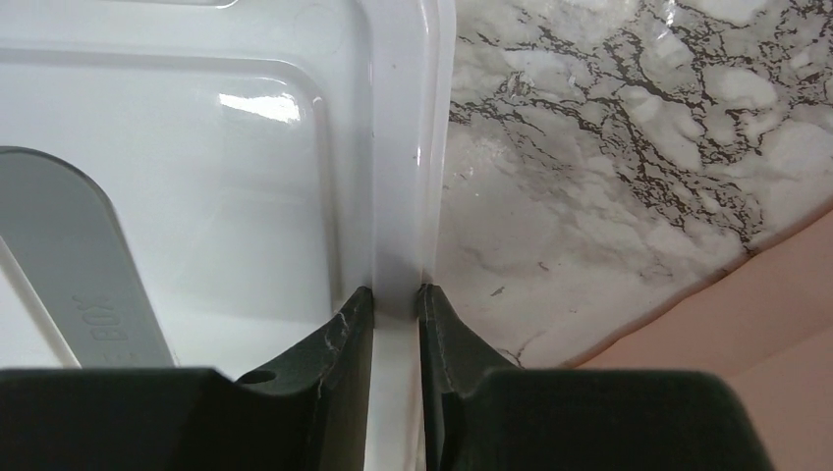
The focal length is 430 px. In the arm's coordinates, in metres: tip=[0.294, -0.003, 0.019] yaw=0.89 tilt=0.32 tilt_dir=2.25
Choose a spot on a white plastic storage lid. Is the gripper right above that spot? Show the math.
White plastic storage lid: at (247, 113)
Where the gripper would land: (399, 294)
Error right in the image ≈ -0.041 m
Error up in the image ≈ 0.062 m
Image right, in the arm's axes = (cos(yaw), sin(yaw)) = (cos(0.89), sin(0.89)) = (0.629, 0.777)
Image up, in the arm's axes = (-sin(yaw), cos(yaw)) = (-0.777, 0.629)
Move = error right · image right + error up · image up = -0.041 · (0.629, 0.777) + 0.062 · (-0.777, 0.629) = (-0.074, 0.007) m
Goal = tip + move = (0.294, -0.003) + (-0.074, 0.007) = (0.220, 0.004) m
Length of the move = √((-0.074)² + 0.007²) = 0.074 m
Lined up (within 0.02 m)? 0.074 ≥ 0.02, so no
